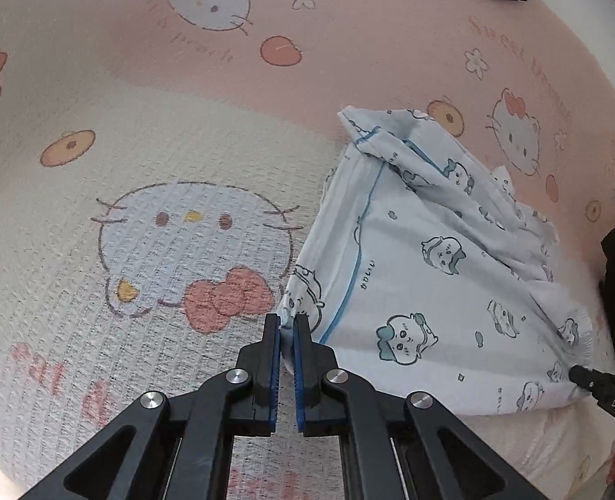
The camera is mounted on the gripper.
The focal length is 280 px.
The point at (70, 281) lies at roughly 118 millimeters from the camera.
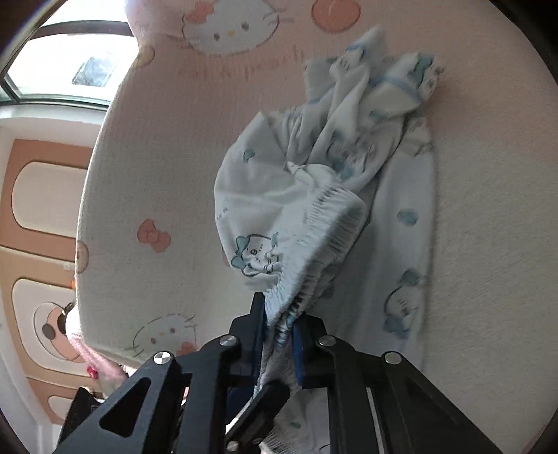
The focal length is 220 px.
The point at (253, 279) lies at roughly 110 millimeters from the camera.
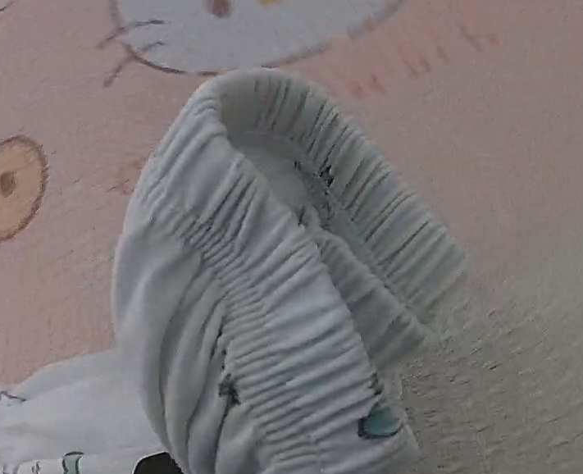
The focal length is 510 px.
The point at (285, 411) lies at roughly 78 millimeters from the camera.
